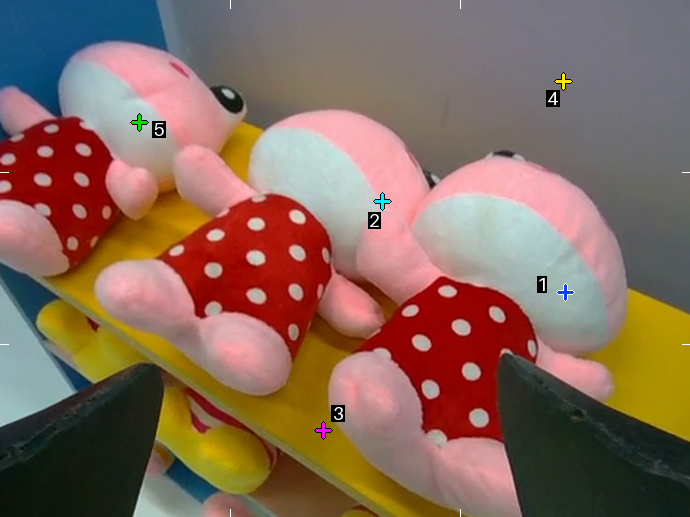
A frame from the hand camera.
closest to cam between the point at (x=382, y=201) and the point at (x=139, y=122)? The point at (x=382, y=201)
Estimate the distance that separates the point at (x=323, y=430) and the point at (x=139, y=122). Around 21.3 cm
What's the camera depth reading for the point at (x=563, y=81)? Around 33.6 cm
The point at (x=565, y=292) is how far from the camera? Around 26.1 cm
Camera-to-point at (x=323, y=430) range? Around 28.5 cm
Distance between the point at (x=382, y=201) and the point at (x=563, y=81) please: Around 13.3 cm
